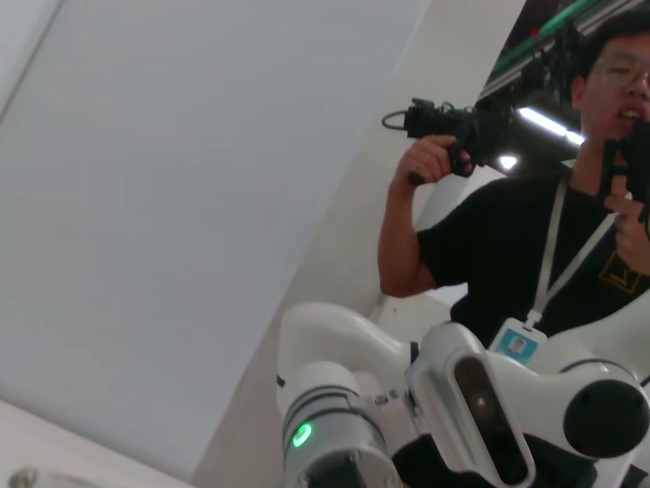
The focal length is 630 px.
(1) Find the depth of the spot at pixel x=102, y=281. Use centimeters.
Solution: 75.1
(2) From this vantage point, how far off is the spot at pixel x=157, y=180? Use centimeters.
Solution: 75.5
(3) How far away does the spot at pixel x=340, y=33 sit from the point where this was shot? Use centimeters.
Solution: 77.1
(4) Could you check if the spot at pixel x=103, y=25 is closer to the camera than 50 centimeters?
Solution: no
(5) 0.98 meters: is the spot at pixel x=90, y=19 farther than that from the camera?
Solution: no
